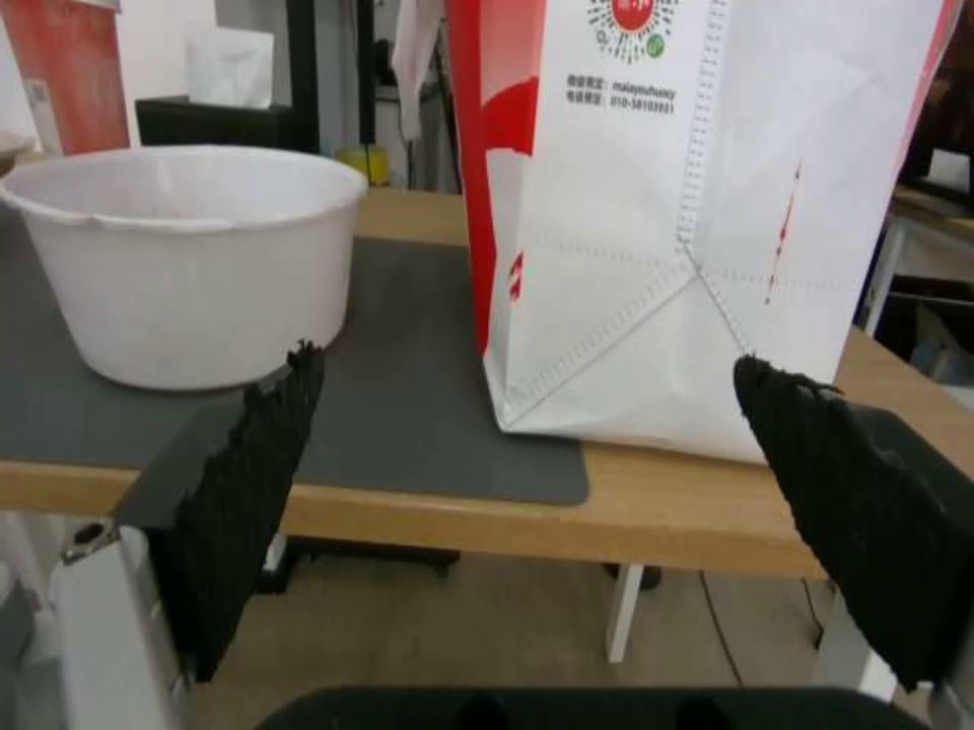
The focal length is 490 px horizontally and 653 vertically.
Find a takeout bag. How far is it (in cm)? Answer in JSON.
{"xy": [700, 204], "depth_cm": 27.0}
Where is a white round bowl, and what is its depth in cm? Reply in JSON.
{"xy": [188, 258], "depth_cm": 28.3}
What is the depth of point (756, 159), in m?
0.263
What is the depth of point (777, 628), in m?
1.403
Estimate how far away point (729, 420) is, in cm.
31.0
